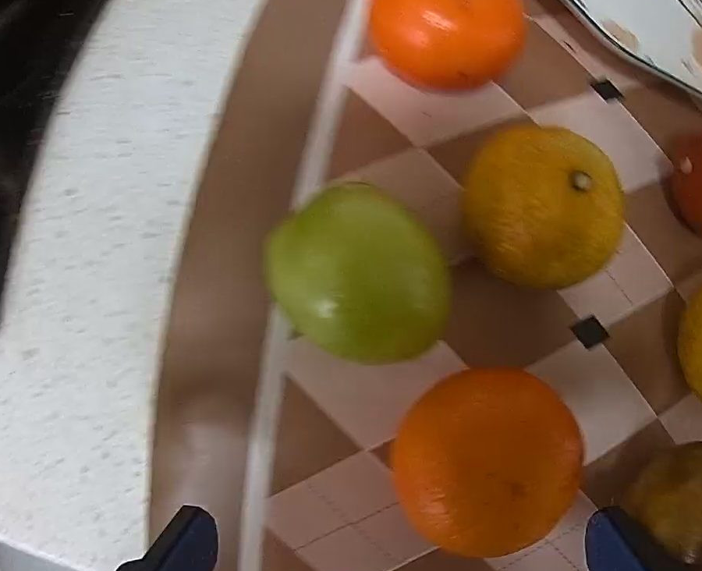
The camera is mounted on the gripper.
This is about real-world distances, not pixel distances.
the spot at (29, 565) to the spot at (126, 291) straight line: 115.4 cm.
distance from camera to the spot at (126, 291): 19.4 cm.
camera depth of the spot at (84, 310): 19.3 cm.
measured depth of the spot at (455, 248): 19.7 cm.
the spot at (29, 565) observed depth: 83.2 cm.
the spot at (692, 423) depth (from camera): 18.7 cm.
range to the spot at (468, 444): 14.4 cm.
3D distance between the spot at (468, 444) and the spot at (455, 248): 8.5 cm.
